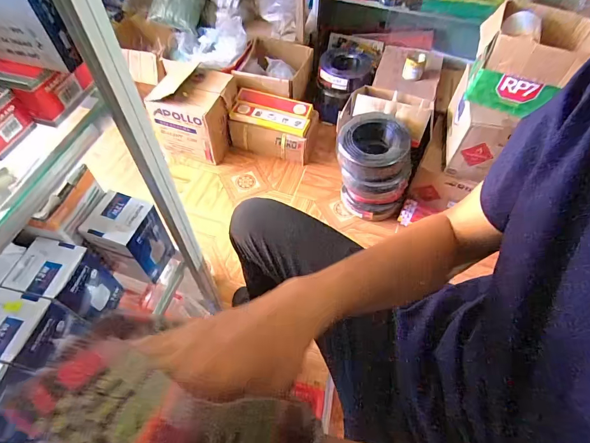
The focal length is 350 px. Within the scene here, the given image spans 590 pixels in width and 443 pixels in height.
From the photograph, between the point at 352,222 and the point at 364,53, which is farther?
the point at 364,53

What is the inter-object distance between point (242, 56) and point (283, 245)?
1123 mm

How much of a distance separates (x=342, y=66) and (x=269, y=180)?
21.32 inches

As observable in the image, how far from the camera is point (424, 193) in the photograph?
1203 mm

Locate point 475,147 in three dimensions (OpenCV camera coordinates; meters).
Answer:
(0.518, -0.211, 1.012)

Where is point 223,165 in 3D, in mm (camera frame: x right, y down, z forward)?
(-284, -225, 1411)

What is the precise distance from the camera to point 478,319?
377 millimetres

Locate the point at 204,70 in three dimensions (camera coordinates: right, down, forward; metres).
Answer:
(-0.346, -0.574, 1.347)

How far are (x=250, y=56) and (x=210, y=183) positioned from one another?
21.88 inches

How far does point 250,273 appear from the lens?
66.9 cm

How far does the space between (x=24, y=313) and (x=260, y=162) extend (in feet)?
3.36

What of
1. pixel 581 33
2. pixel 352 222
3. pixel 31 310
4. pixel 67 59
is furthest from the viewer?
pixel 352 222

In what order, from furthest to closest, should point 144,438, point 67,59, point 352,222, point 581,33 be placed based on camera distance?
point 352,222
point 581,33
point 67,59
point 144,438

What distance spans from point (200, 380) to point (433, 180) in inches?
43.14

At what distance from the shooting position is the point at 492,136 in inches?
39.02

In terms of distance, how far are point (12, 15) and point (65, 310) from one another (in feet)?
1.28

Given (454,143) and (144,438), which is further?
(454,143)

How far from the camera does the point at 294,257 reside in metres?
0.65

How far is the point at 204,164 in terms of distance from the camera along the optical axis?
4.687ft

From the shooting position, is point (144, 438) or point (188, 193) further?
point (188, 193)

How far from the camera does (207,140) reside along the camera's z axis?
4.356ft

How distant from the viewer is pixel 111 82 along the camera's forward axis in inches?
13.87

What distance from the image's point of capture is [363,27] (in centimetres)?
159.2
